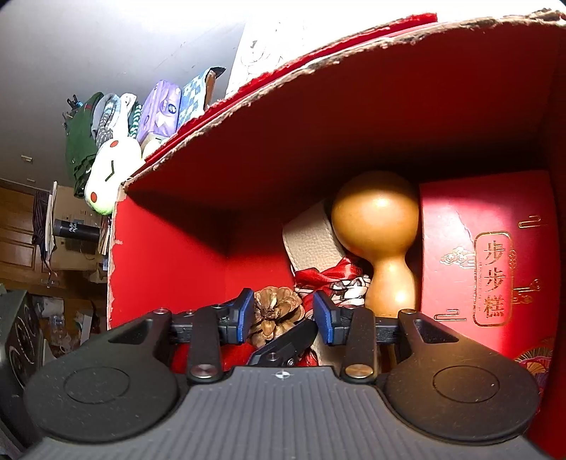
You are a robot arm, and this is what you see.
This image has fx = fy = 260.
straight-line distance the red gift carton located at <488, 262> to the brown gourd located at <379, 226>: 6.1 centimeters.
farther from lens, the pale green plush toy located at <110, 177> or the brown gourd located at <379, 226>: The pale green plush toy.
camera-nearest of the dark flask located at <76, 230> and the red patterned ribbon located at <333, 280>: The red patterned ribbon.
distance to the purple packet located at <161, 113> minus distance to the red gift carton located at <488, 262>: 34.6 centimeters.
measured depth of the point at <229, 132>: 11.8 centimeters.
